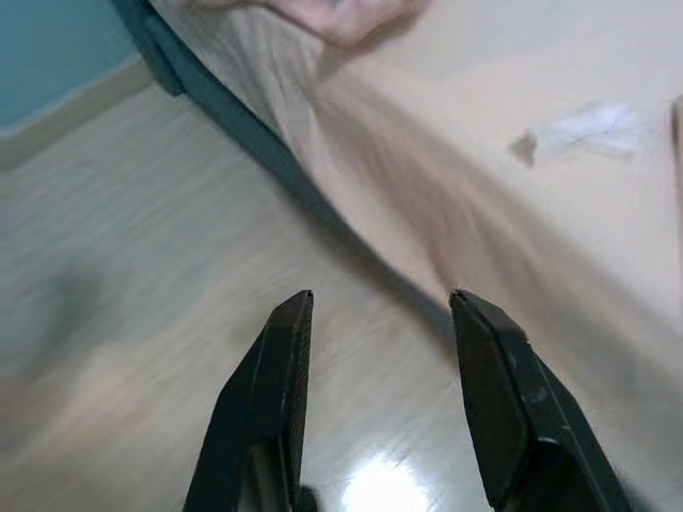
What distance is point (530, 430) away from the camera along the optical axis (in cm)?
6.7

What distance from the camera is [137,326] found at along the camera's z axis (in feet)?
2.722

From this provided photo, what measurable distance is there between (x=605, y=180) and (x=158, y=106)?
0.911 m

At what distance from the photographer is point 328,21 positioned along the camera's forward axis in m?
0.406

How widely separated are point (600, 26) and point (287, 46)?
0.308 metres

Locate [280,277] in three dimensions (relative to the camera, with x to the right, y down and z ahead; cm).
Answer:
(-12.1, 4.9, 82.6)

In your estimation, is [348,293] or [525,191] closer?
[525,191]

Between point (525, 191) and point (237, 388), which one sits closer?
point (237, 388)

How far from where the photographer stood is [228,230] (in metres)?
0.858

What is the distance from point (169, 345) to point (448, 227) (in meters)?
0.622

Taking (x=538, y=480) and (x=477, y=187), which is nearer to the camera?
(x=538, y=480)

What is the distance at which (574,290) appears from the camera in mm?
363

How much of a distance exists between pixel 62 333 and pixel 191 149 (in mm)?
445

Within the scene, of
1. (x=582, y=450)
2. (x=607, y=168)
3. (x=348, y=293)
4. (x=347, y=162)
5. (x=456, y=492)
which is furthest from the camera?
(x=348, y=293)

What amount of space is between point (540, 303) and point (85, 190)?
34.74 inches

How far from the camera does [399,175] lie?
1.417ft

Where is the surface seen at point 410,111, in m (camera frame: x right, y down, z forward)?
(0.061, -0.128, 0.392)

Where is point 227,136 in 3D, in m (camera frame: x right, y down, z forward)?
(-0.248, -0.250, 0.926)

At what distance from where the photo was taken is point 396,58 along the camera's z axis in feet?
1.337

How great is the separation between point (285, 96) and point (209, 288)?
467mm

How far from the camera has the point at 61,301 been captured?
0.843 meters

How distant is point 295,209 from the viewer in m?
0.870

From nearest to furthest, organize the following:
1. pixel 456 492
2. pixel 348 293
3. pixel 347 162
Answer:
pixel 347 162
pixel 456 492
pixel 348 293
